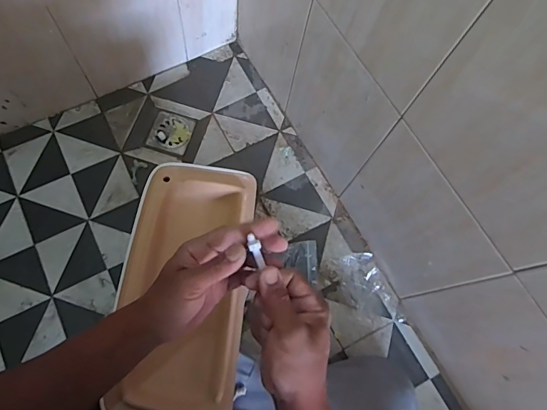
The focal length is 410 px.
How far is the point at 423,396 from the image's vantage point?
0.90 m

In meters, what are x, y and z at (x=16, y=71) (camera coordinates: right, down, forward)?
(-0.551, -0.285, 0.830)

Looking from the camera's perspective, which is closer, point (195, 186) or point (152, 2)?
point (195, 186)

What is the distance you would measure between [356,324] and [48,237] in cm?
70.3

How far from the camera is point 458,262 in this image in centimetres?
67.3

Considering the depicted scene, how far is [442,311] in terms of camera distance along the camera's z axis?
81.9cm

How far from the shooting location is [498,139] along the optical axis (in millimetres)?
488

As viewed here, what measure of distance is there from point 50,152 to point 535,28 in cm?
97.4

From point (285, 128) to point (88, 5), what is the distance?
517 mm

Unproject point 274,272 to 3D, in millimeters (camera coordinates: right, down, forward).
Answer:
(-1, 65, 403)

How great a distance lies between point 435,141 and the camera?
58.1 centimetres

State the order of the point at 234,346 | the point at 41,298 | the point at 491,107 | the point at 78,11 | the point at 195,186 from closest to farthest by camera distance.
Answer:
1. the point at 491,107
2. the point at 234,346
3. the point at 195,186
4. the point at 78,11
5. the point at 41,298

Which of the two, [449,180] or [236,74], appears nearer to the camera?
[449,180]

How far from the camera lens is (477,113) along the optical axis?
0.50 m

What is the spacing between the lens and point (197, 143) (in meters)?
1.02

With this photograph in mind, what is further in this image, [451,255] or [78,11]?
[78,11]

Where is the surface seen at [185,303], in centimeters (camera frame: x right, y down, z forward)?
(-8.3, 9.1, 38.4)

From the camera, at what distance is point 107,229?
926 mm

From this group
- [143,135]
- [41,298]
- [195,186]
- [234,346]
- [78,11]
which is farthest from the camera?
[143,135]

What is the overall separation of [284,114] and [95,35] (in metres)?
0.47

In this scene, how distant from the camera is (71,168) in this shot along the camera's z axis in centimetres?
95.9

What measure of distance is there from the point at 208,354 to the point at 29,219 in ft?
1.95

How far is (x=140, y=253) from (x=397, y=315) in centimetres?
59.3
